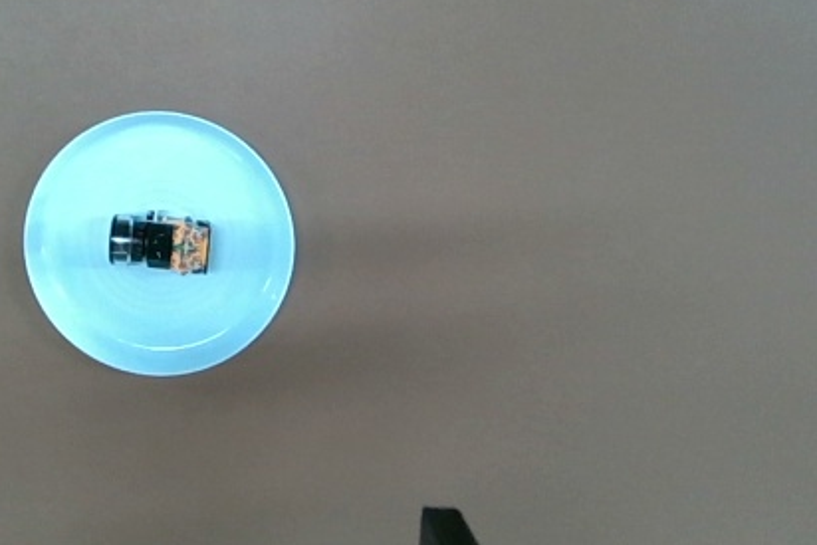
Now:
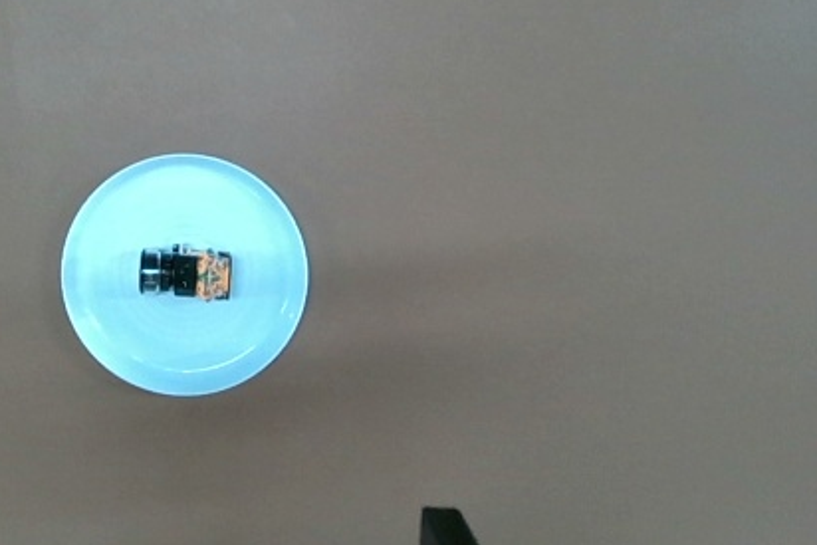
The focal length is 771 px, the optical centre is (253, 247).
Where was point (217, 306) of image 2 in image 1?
[194, 279]
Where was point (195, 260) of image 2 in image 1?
[171, 229]
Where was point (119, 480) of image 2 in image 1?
[85, 462]
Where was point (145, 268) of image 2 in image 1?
[116, 236]
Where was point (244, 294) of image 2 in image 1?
[224, 267]
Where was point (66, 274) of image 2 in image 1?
[29, 240]
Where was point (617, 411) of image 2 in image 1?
[623, 406]
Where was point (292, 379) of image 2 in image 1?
[274, 361]
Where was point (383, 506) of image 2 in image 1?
[367, 498]
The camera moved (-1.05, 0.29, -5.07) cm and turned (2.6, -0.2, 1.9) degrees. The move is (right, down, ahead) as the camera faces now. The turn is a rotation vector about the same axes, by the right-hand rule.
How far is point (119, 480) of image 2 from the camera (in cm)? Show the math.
Match in image 1: (85, 462)
Lens distortion: small
With the camera's turn undone = (85, 462) rotated by (-2.6, 0.2, -1.9) degrees = (93, 506)
Disparity in x = 93 − 119 = -26 px
Pixels from centre = 93 − 253 = -160 px
Depth = (focal length × move right − pixels from centre × move ahead) ÷ disparity = (771 × (-1.05) − (-160) × (-5.07)) ÷ (-26) = (-809.55 − 811.2) ÷ (-26) = -1620.75 ÷ (-26) = 62.3 cm
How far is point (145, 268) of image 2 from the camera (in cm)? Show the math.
Match in image 1: (116, 236)
Lens distortion: small
With the camera's turn undone = (116, 236) rotated by (-2.6, 0.2, -1.9) degrees = (119, 275)
Disparity in x = 119 − 145 = -26 px
Pixels from centre = 119 − 253 = -134 px
Depth = (focal length × move right − pixels from centre × move ahead) ÷ disparity = (771 × (-1.05) − (-134) × (-5.07)) ÷ (-26) = (-809.55 − 679.38) ÷ (-26) = -1488.93 ÷ (-26) = 57.3 cm
